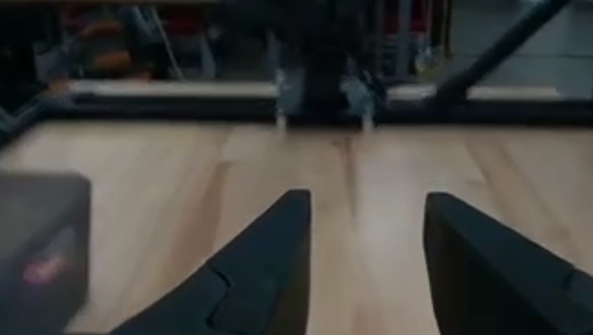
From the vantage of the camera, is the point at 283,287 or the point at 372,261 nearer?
the point at 283,287

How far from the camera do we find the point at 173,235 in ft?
1.672

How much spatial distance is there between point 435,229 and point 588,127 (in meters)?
0.749

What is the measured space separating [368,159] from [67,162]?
0.323m

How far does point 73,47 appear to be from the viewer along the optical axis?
2.698 m

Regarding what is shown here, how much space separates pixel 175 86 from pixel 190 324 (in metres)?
0.851

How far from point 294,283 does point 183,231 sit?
0.442m

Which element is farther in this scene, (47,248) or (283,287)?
(47,248)

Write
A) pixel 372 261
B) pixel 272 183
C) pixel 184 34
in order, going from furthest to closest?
pixel 184 34 > pixel 272 183 > pixel 372 261

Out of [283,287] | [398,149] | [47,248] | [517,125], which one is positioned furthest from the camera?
[517,125]

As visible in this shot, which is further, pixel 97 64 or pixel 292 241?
pixel 97 64

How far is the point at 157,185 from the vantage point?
0.600 m

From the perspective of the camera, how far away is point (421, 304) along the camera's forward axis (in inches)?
16.47

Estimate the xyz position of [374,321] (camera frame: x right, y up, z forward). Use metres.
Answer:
(0.051, -0.100, 0.402)

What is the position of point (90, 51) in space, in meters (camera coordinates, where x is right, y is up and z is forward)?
(-0.915, 0.518, 2.677)

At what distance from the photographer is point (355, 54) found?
73.8 cm

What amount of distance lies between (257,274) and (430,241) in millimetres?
38

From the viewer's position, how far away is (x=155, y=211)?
549mm

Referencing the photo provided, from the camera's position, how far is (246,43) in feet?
1.708

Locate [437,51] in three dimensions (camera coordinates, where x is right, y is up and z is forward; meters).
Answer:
(0.964, 0.793, 4.030)

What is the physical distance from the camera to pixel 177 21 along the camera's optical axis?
3.488m

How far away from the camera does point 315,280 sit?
0.446 m

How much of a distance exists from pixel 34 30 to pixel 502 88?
2846 mm
